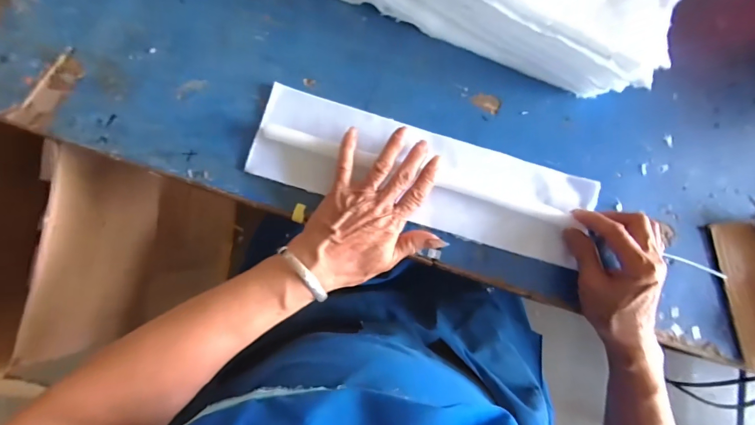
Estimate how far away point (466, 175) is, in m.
0.341
